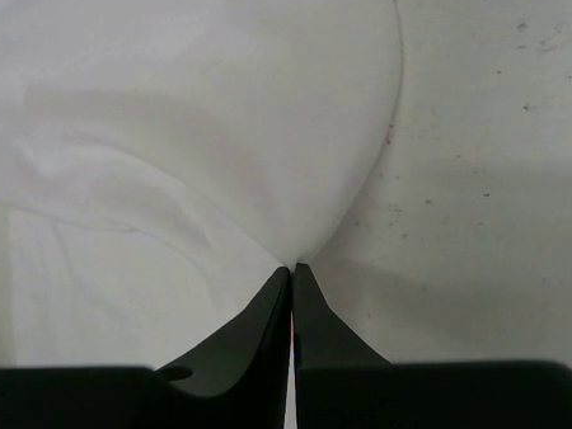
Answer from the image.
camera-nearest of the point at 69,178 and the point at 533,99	point at 533,99
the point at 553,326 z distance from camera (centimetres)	14.4
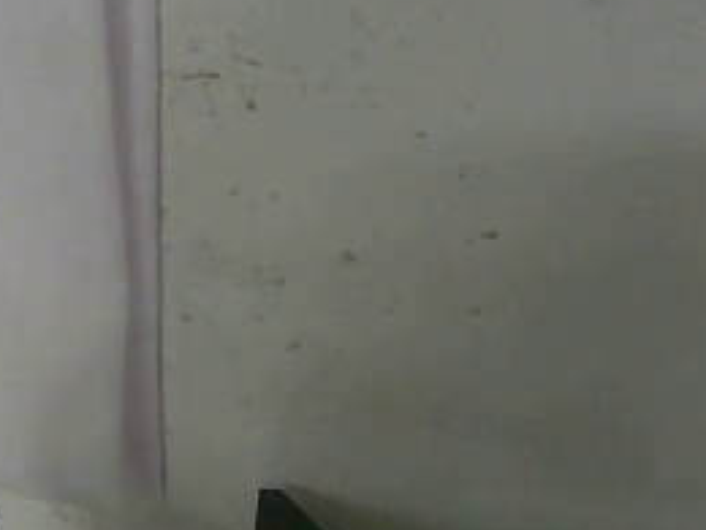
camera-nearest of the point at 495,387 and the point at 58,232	point at 495,387
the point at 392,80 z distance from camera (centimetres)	13.6
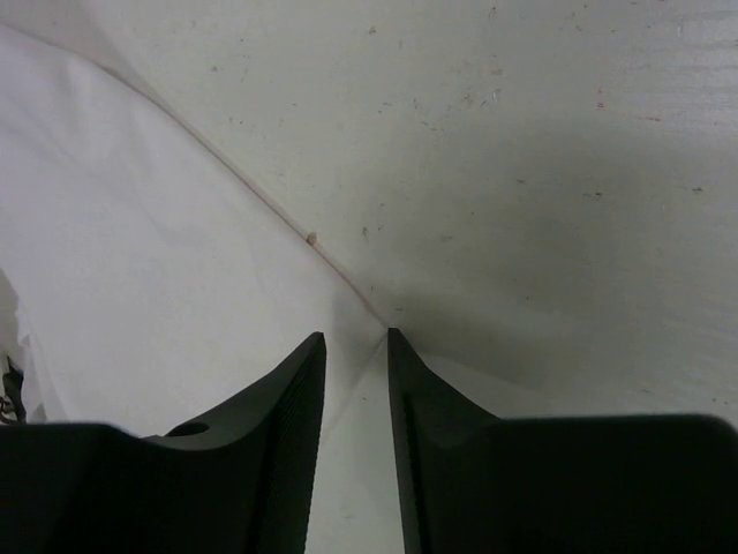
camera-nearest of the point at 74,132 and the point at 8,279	point at 74,132
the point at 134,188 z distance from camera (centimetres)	22.6
